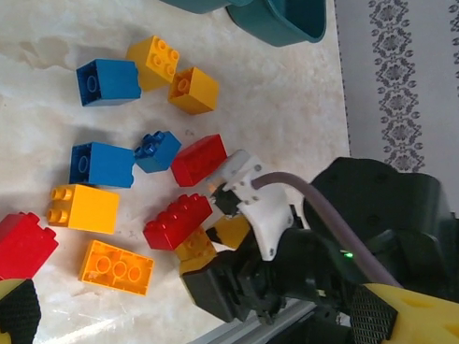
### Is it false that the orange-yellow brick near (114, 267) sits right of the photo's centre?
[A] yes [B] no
A

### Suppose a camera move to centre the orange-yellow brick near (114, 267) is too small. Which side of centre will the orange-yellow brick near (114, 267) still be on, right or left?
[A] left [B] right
A

